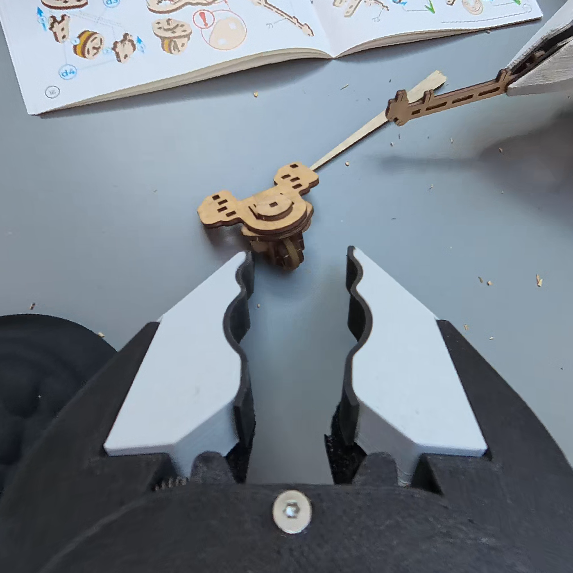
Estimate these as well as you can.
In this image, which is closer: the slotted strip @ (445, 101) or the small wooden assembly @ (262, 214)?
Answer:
the small wooden assembly
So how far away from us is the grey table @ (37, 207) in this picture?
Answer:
14.9cm
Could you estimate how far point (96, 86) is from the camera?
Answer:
15.7cm
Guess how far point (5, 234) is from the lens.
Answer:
14.6cm
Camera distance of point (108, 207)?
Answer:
15.3cm
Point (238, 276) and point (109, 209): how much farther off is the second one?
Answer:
3.7cm
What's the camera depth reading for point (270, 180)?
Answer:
16.6cm
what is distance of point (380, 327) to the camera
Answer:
9.0cm
